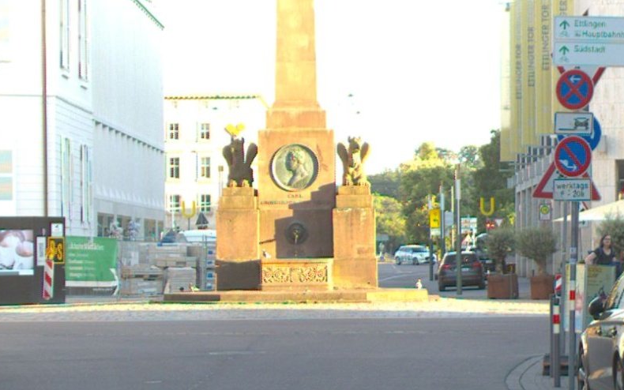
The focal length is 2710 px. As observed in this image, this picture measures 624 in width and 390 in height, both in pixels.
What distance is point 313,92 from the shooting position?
202 feet

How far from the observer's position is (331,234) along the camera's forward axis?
61.1 m

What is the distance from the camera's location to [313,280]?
60283mm

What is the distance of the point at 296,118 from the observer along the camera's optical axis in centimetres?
6151

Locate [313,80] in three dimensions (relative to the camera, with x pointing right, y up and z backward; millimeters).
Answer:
(35, 2592, -61748)

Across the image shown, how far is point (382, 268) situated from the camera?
60.6 meters

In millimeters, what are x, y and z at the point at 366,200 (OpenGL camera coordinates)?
(1220, -117, -60877)

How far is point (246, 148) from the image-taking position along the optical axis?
61.9 m

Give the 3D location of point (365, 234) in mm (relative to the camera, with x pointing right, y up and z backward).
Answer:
(1199, -876, -60757)

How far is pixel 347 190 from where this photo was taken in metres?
61.3

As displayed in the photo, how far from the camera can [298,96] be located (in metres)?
61.6

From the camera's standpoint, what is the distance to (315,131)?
61350 millimetres
